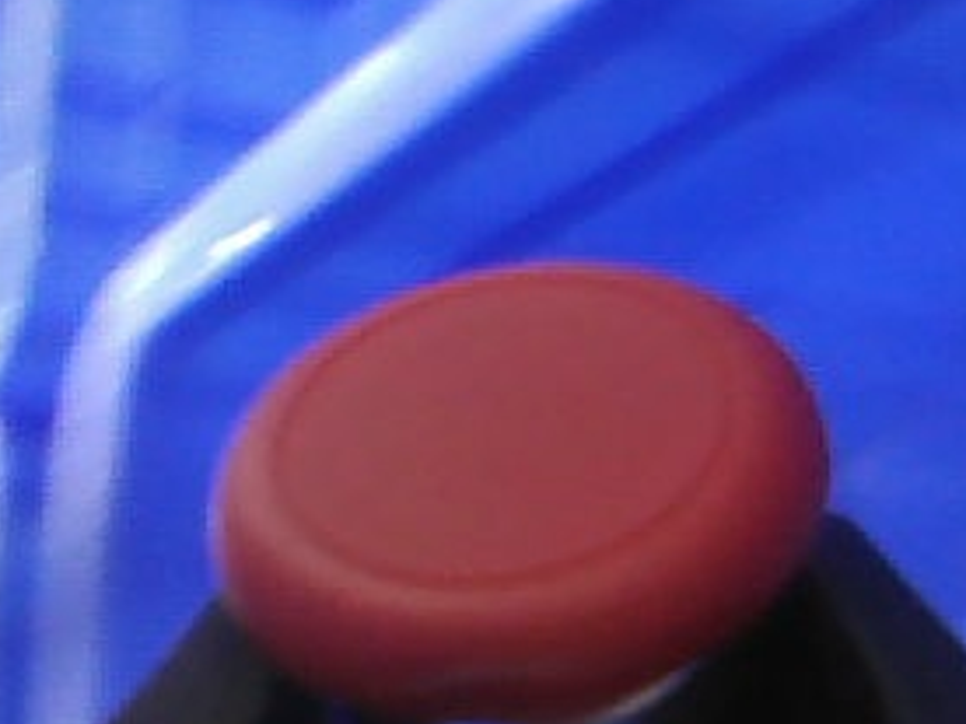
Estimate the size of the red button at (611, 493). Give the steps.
True span ≈ 3.3 cm
Opposite edges: (218, 493), (824, 493)
Span in pixels = 824 - 218 = 606 px
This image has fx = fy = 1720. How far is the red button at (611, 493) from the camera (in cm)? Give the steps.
Distance from the camera = focal length × true span / span in pixels = 1720 × 3.3 / 606 = 9.4 cm
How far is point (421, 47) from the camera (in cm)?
21.8
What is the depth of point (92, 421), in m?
0.289
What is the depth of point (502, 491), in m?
0.091
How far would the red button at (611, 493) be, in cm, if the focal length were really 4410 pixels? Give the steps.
Distance from the camera = focal length × true span / span in pixels = 4410 × 3.3 / 606 = 24.0 cm
